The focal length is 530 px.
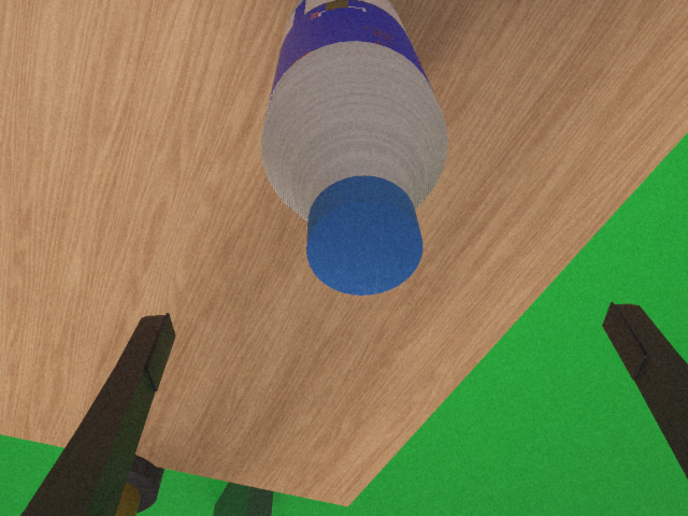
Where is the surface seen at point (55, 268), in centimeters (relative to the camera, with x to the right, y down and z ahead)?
(-20.1, 0.7, 36.7)

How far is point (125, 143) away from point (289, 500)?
197.5 centimetres

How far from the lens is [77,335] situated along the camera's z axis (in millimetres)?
408

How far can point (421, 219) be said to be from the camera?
1.154ft

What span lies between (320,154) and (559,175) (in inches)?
9.25

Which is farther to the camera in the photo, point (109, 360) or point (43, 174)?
point (109, 360)

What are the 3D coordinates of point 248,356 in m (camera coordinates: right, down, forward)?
(-0.077, 0.080, 0.428)

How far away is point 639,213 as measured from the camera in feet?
4.13

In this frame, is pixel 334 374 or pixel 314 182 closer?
pixel 314 182

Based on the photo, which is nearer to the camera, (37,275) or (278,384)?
(37,275)

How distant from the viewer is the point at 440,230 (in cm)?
35.7

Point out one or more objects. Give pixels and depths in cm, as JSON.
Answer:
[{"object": "bottle", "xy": [354, 141], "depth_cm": 14.7}]

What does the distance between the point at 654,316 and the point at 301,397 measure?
1355 millimetres

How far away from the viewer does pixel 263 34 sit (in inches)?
10.93

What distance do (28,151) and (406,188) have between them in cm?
26.6

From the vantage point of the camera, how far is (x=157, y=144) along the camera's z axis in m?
0.31

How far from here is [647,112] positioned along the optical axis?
1.018 ft

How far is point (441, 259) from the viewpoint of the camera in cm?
37.3
